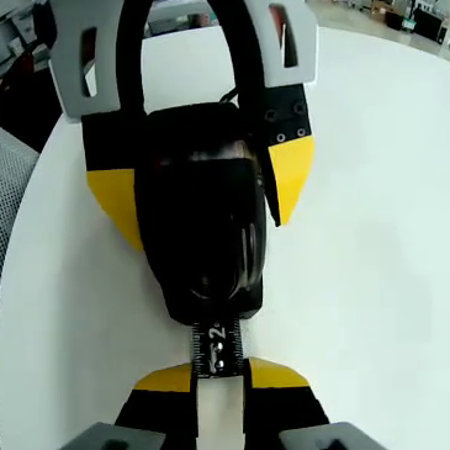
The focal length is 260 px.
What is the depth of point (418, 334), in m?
0.119
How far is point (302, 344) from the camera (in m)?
0.125
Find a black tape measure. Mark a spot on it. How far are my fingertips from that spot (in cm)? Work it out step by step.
Where the fingertips would meet: pixel (232, 359), depth ≈ 12.5 cm
Black tape measure: pixel (217, 351), depth ≈ 11.4 cm
Forward = object depth − fingertip depth = 11.4 − 12.5 = -1.1 cm
Right of the fingertips ≈ -0.7 cm
Down from the fingertips ≈ -1.0 cm
Total distance = √(forward² + right² + down²) = √((-1.1)² + (-0.7)² + (-1.0)²) = 1.6 cm
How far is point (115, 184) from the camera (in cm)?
9.5
